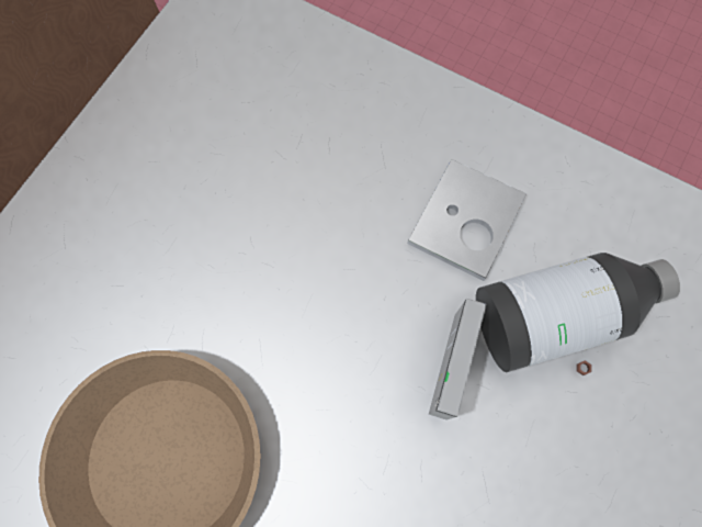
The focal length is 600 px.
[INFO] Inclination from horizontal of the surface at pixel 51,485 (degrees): 72
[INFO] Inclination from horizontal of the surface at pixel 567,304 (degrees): 3
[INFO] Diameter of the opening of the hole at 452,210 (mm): 10
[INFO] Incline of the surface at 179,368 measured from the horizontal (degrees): 69
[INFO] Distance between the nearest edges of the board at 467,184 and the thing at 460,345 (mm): 33
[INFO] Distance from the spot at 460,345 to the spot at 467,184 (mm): 148
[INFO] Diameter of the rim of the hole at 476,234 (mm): 26
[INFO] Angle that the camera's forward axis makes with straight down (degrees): 17
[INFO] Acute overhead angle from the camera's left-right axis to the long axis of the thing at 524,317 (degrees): 16
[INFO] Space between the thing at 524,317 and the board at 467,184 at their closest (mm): 16
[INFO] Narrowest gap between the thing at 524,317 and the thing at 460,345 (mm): 4
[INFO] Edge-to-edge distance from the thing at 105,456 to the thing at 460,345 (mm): 120
